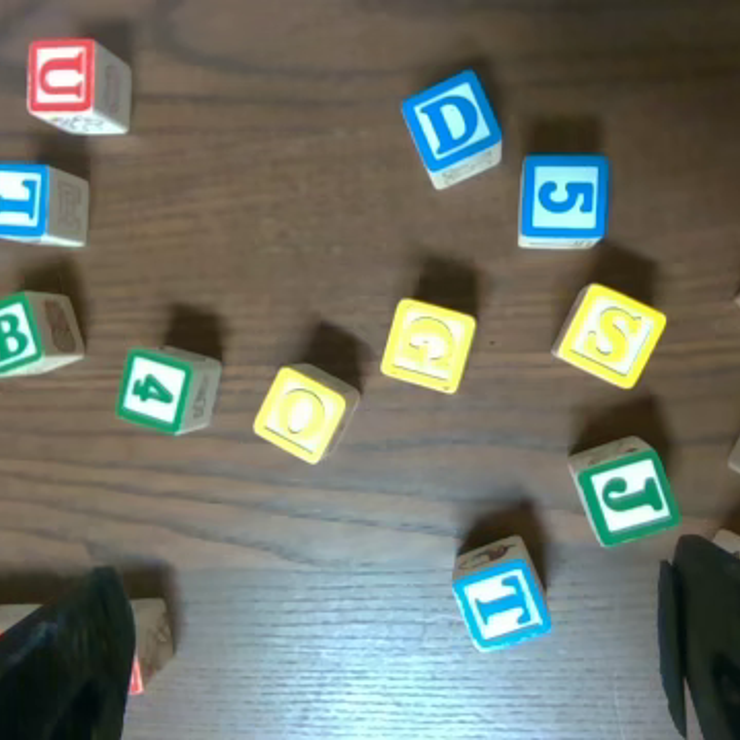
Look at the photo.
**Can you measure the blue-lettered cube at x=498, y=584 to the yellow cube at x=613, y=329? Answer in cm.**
10.4 centimetres

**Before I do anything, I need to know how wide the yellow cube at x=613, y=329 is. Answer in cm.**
3.2 centimetres

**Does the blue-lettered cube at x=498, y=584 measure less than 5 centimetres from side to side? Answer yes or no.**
Yes

